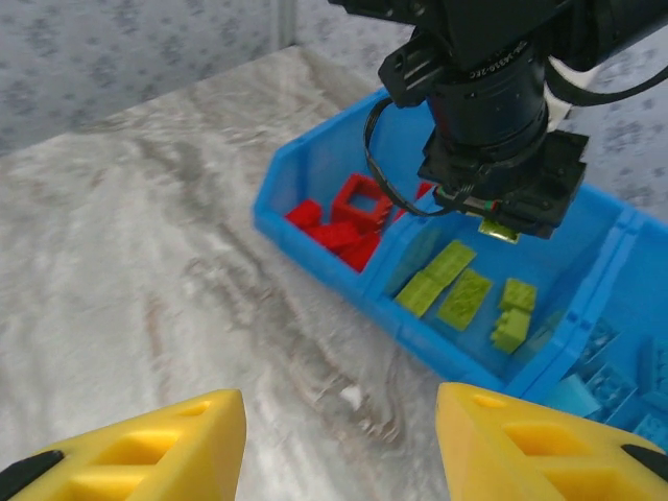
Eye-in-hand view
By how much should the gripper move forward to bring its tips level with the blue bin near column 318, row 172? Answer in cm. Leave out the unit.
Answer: 38.9
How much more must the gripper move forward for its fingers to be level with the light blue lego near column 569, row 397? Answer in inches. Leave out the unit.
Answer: 7.4
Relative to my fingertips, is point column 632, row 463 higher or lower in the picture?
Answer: lower
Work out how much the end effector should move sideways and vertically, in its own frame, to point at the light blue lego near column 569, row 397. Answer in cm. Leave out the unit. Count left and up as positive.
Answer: [-19.8, -18.6]
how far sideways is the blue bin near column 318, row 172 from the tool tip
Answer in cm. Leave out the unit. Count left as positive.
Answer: 1.8
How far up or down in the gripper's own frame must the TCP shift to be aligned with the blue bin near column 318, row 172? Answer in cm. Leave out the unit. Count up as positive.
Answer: -4.6
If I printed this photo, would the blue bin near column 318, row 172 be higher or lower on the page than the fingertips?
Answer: higher
